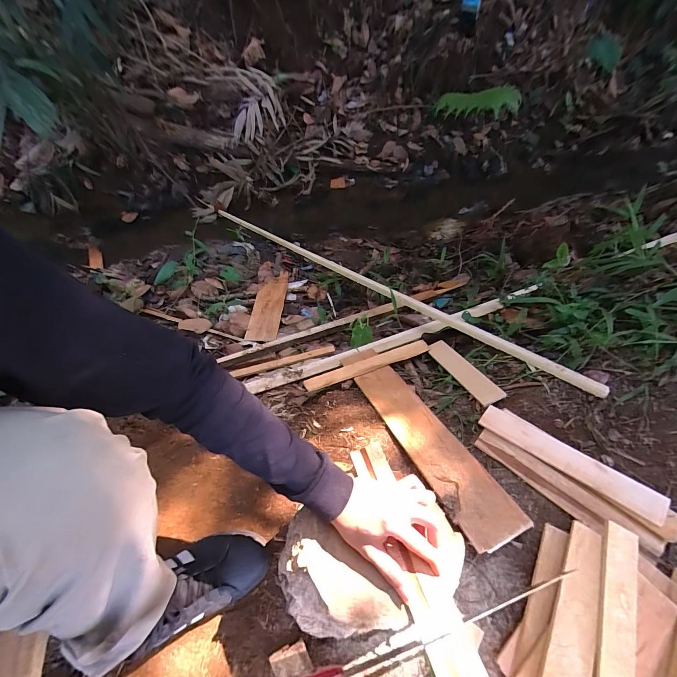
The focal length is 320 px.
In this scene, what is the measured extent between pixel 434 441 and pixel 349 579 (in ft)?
1.07

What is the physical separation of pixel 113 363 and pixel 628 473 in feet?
2.58

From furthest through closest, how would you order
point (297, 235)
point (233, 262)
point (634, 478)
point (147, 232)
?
point (147, 232) > point (297, 235) > point (233, 262) > point (634, 478)

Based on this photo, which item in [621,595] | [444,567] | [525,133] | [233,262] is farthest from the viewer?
[525,133]

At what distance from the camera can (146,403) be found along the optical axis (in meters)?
0.29

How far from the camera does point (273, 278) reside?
1.22m

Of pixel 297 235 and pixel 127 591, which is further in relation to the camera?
pixel 297 235

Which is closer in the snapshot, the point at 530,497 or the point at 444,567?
the point at 444,567

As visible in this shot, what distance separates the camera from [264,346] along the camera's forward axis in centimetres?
100.4

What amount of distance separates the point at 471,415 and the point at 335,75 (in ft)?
6.22

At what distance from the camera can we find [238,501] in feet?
1.93

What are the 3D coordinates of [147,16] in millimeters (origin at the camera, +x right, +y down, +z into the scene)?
(-1124, -1893, 1861)

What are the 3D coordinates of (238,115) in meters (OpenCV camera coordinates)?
(-0.601, -1.341, 1.901)

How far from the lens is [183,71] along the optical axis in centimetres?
186.4

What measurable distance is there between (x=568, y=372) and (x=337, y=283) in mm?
791

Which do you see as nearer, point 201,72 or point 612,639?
point 612,639

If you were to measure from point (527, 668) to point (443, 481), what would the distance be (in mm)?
236

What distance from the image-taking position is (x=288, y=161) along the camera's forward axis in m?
1.83

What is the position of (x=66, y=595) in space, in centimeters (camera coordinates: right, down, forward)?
(-19.2, 18.1, 22.3)

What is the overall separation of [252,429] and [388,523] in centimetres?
18.9

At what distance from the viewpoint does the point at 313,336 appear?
1038 millimetres

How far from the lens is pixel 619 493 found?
519mm

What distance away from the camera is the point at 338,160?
189.6 cm
